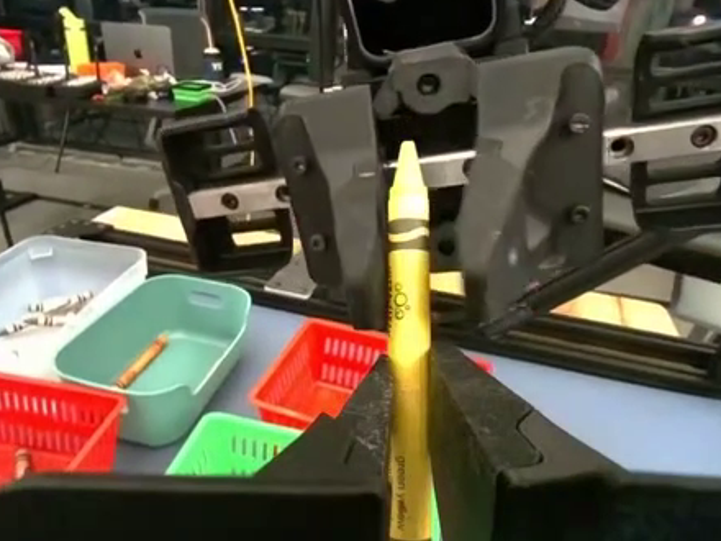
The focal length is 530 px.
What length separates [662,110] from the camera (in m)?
0.15

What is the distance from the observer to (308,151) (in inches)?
5.86

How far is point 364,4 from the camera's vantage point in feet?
0.54

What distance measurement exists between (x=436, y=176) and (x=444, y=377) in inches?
3.43

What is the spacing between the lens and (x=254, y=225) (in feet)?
0.61

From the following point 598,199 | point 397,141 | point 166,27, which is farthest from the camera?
point 166,27

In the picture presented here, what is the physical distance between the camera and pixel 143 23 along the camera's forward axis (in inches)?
80.47

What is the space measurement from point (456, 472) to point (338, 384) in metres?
0.38

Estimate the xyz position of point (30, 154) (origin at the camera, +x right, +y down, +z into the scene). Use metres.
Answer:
(-2.166, -0.757, 3.371)

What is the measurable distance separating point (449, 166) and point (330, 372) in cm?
31.2

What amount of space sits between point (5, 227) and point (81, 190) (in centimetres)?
71.2

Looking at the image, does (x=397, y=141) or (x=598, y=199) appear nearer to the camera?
(x=598, y=199)

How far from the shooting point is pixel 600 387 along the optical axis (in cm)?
47.4

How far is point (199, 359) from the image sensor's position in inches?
18.22

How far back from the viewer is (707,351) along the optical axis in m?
0.50

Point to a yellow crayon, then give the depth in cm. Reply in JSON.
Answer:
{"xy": [407, 346], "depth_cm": 9.9}

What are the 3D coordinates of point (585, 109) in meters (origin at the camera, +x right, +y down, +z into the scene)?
(0.056, -0.041, 0.136)

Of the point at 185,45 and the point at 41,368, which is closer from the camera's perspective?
the point at 41,368
